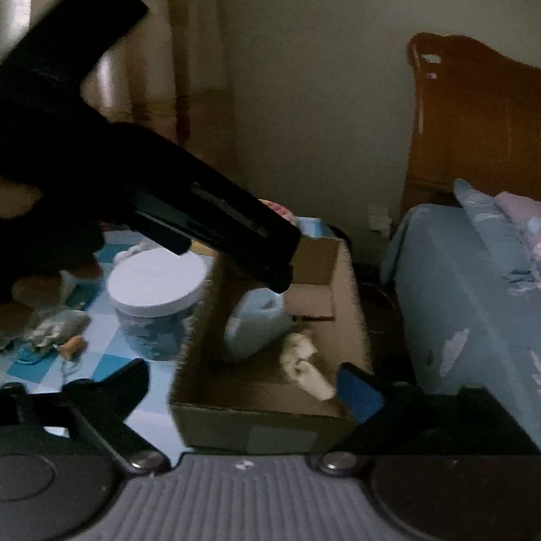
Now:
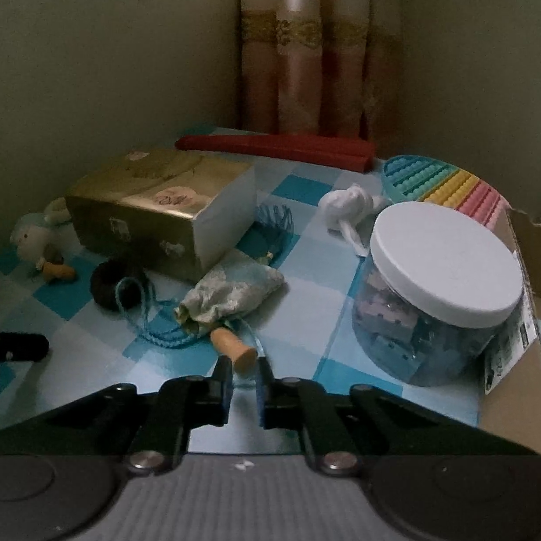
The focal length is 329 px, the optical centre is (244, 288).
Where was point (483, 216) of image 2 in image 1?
hidden
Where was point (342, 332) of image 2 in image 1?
[117, 338]
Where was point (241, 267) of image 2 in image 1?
[60, 313]
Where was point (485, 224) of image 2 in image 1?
hidden
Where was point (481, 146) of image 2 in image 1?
[317, 163]
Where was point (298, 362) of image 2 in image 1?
[91, 359]
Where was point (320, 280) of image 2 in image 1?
[111, 312]
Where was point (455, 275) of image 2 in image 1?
[146, 290]
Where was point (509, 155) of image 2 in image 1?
[345, 163]
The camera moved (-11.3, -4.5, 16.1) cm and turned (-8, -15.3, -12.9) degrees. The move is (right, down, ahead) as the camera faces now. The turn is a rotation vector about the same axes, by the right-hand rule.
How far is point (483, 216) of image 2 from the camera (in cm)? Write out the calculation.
In image 1: hidden, so can't triangulate
Depth by eye ≈ 30.9 cm
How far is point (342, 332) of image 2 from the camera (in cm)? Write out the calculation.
In image 1: (117, 338)
Lens distortion: too large to triangulate
Depth by eye ≈ 20.9 cm
